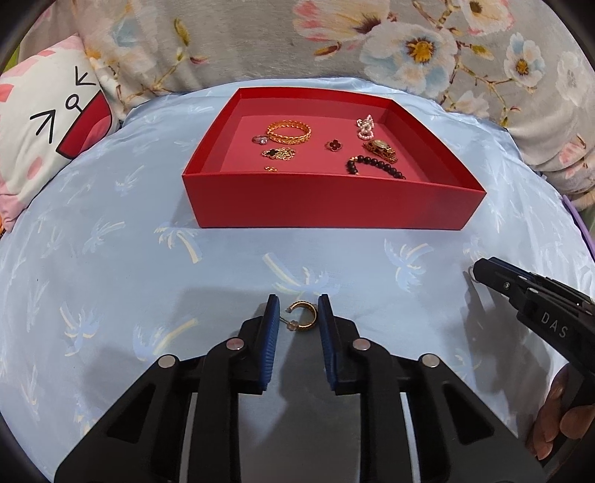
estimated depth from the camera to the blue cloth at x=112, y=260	5 inches
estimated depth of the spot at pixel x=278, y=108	12 inches
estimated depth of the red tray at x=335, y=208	6 inches
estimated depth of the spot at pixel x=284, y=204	6 inches
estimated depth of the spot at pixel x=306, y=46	13 inches
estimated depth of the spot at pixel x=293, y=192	6 inches
